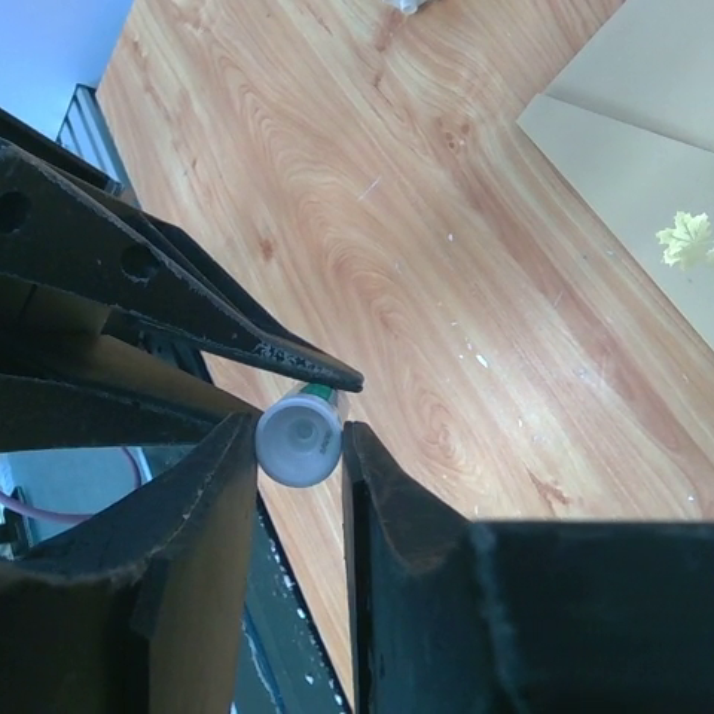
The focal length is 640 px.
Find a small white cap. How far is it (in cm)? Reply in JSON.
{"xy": [296, 430], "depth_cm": 13.9}
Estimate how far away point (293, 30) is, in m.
0.449
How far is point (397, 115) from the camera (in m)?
0.379
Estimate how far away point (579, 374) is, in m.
0.298
